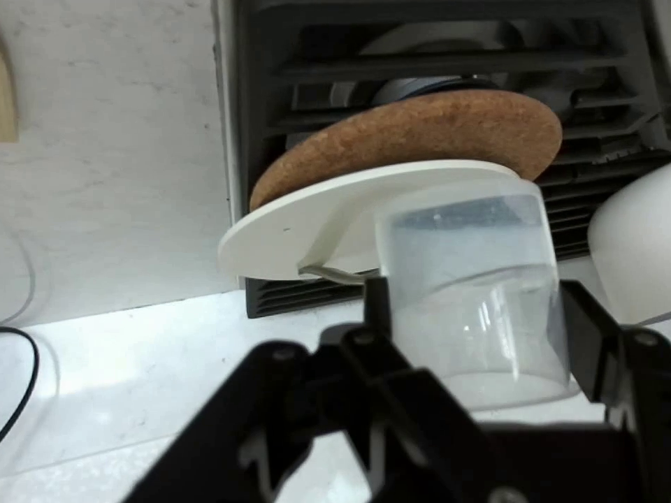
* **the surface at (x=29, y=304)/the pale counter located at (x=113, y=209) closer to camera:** The pale counter located at (x=113, y=209)
